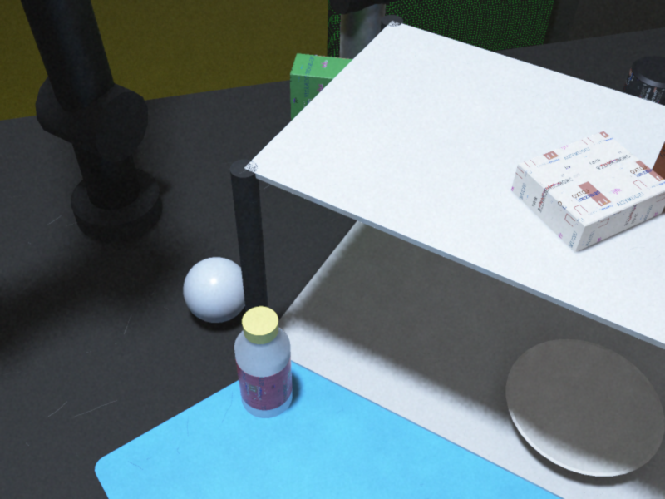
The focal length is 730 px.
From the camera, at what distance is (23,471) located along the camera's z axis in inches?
25.62

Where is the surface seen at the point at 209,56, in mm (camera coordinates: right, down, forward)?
(-463, -721, 2751)

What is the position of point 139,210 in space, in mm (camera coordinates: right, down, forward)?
(-217, -43, 823)

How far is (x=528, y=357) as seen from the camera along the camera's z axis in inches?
28.02

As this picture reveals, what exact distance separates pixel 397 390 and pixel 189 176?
15.38 inches

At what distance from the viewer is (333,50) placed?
86.00 inches

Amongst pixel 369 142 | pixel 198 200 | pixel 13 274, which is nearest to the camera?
pixel 369 142

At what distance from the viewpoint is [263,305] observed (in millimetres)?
682

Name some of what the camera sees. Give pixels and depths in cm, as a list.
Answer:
- plate (585, 407): 69.4 cm
- bottle (263, 364): 62.5 cm
- ball (214, 289): 71.8 cm
- box (589, 190): 51.7 cm

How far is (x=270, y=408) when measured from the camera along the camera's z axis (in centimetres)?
67.6

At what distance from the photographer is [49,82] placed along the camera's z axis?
739 mm

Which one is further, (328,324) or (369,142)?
(328,324)

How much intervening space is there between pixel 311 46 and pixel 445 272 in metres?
2.163

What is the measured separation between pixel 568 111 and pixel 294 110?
0.310 m

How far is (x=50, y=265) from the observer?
0.812 meters

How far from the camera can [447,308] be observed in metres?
0.776

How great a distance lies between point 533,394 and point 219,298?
316 mm

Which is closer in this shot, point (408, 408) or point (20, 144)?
point (408, 408)
